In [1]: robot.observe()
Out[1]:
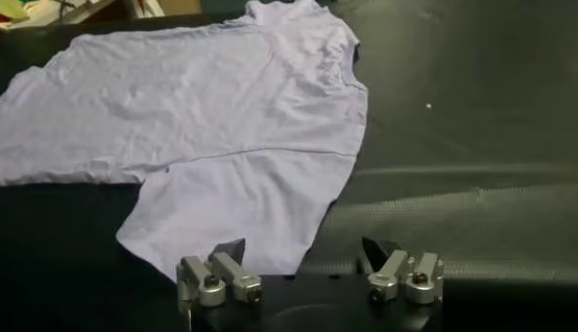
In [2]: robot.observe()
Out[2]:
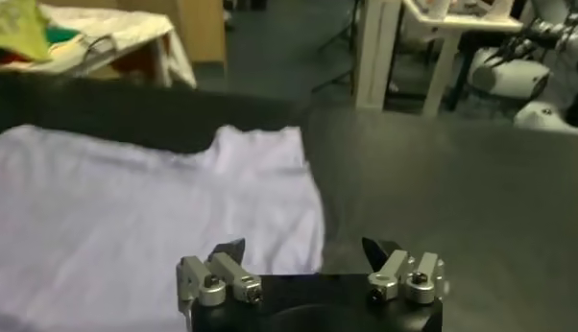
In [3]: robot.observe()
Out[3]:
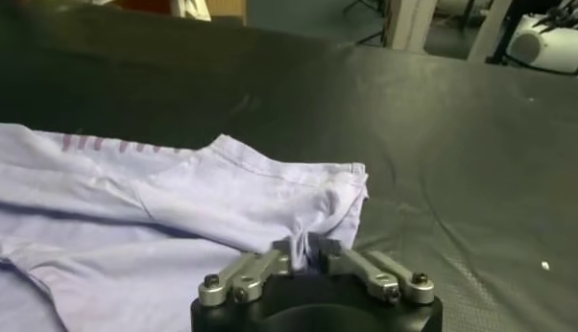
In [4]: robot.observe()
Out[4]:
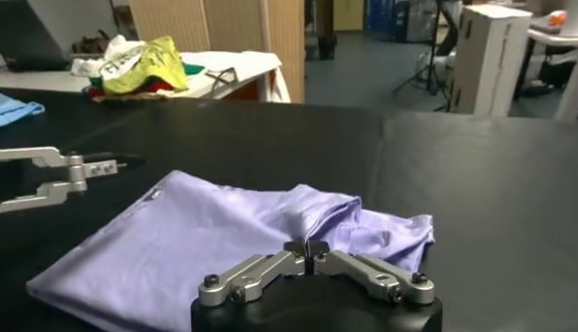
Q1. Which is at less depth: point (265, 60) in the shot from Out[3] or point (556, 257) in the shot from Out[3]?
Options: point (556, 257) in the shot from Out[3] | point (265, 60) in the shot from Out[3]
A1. point (556, 257) in the shot from Out[3]

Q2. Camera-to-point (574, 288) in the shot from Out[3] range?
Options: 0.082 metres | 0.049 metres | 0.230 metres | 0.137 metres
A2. 0.230 metres

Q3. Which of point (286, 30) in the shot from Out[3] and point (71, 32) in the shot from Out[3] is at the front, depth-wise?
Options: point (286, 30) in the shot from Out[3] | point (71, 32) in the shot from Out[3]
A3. point (71, 32) in the shot from Out[3]

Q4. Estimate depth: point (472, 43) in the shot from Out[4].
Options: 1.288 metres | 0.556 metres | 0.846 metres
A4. 1.288 metres

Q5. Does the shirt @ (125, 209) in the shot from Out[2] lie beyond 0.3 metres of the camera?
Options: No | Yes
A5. Yes

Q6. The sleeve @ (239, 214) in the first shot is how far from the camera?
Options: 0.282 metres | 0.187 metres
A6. 0.282 metres

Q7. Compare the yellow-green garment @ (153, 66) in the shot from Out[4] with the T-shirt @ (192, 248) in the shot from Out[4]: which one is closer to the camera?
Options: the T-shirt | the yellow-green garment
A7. the T-shirt

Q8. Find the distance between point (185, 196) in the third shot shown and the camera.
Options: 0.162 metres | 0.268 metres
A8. 0.268 metres

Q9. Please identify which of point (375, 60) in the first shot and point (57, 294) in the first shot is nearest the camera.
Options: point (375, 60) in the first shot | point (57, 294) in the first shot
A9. point (57, 294) in the first shot

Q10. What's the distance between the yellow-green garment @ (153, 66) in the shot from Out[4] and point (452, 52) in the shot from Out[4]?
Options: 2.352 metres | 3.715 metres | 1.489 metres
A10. 3.715 metres

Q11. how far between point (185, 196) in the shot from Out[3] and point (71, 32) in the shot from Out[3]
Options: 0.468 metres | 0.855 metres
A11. 0.468 metres

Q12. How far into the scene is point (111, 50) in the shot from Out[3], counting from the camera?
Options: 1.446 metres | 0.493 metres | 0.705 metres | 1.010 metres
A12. 0.493 metres

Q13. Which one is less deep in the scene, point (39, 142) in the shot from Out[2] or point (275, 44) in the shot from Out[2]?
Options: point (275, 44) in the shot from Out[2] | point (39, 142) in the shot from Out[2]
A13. point (39, 142) in the shot from Out[2]

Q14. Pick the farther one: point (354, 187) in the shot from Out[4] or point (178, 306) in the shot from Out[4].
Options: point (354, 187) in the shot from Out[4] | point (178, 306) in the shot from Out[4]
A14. point (354, 187) in the shot from Out[4]

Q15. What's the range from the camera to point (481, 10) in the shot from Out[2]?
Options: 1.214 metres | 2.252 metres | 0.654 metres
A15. 1.214 metres

